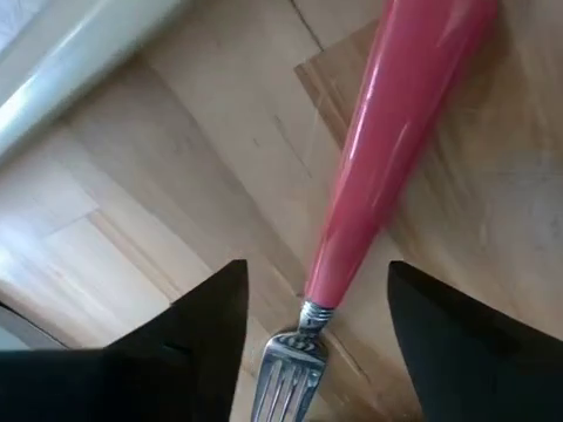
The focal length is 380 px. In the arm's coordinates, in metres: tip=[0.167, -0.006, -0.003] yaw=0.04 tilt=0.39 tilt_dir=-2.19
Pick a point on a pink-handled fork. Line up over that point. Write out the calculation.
Pink-handled fork: pixel (385, 152)
Going straight down, the gripper lands at: (338, 241)
Error right in the picture: about 0.010 m
Error up in the picture: about 0.034 m
Picture right, in the arm's axes = (cos(yaw), sin(yaw)) = (cos(0.04), sin(0.04)) = (0.999, 0.040)
Picture up, in the arm's axes = (-sin(yaw), cos(yaw)) = (-0.040, 0.999)
Move = error right * picture right + error up * picture up = 0.010 * (0.999, 0.040) + 0.034 * (-0.040, 0.999) = (0.009, 0.034) m
Goal = tip + move = (0.167, -0.006) + (0.009, 0.034) = (0.176, 0.028) m
Length of the move = sqrt(0.009^2 + 0.034^2) = 0.035 m
Lined up to begin with (within 0.02 m)? 0.035 >= 0.02, so no
